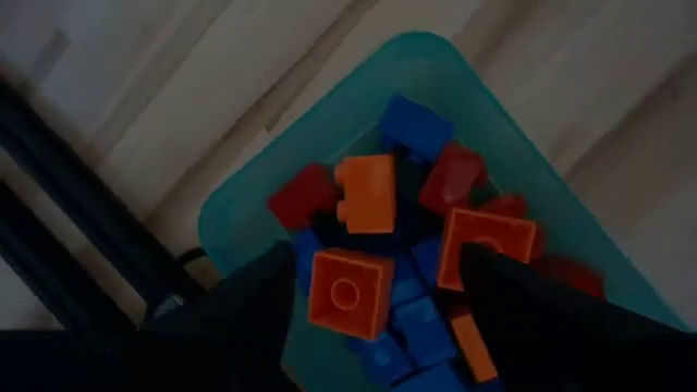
Which one is farther, camera-wise: point [376, 286] or point [459, 40]?
Answer: point [459, 40]
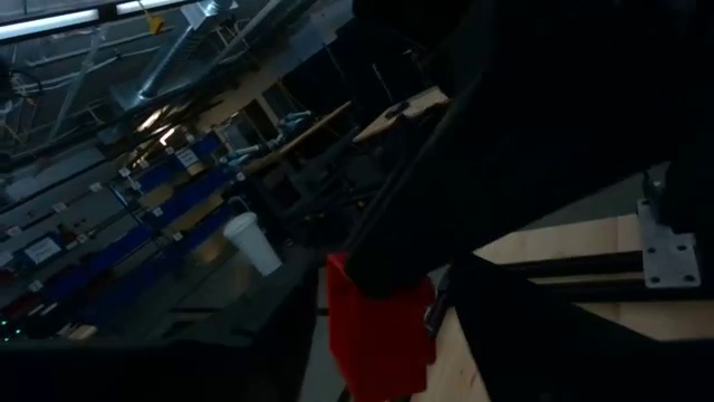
Which one is farther, camera-wise: point [60, 40] or point [321, 327]?
Answer: point [60, 40]
